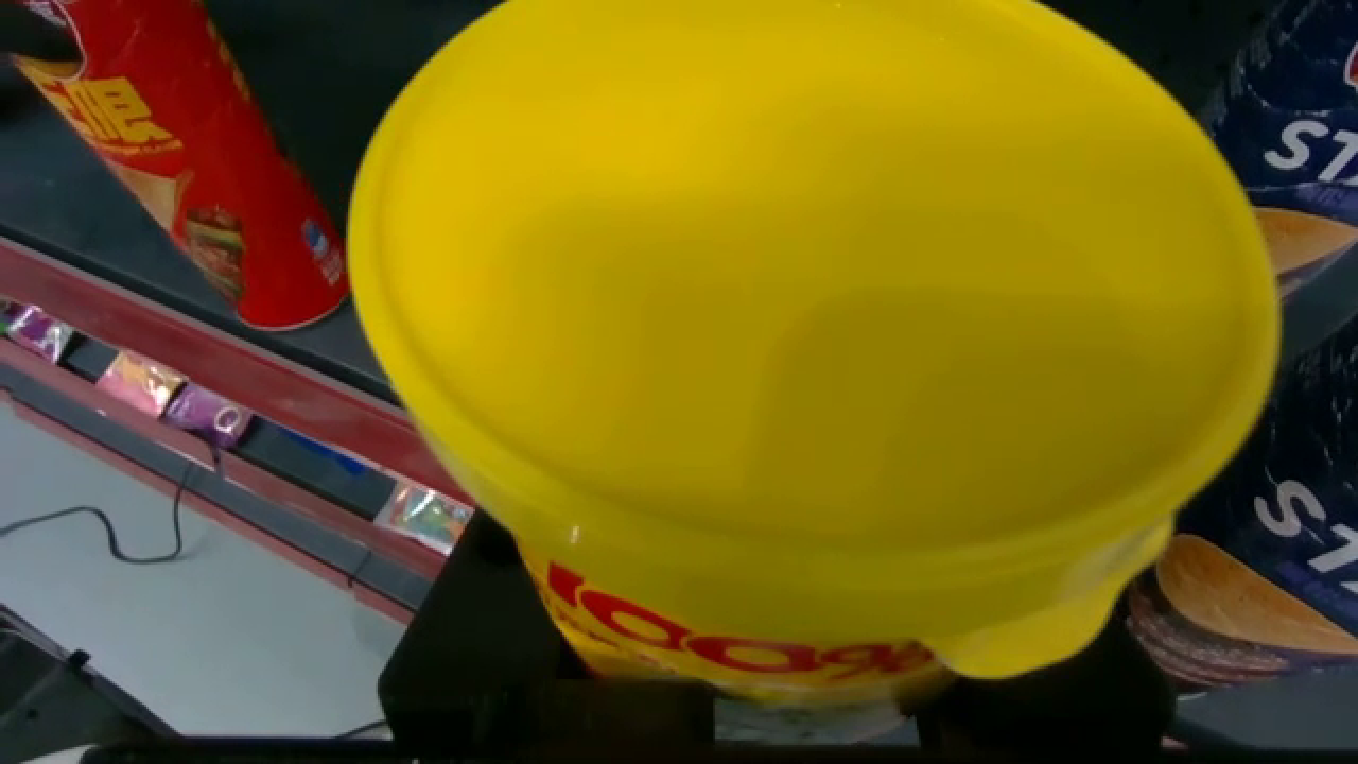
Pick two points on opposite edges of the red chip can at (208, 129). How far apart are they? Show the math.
Physical size ≈ 6.2 cm
Edges: (135, 195), (249, 93)
Size in pixels = √((249 − 135)² + (195 − 93)²) = 153 px
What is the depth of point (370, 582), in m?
1.157
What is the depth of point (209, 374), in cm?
38.9
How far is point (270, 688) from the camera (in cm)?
116.4
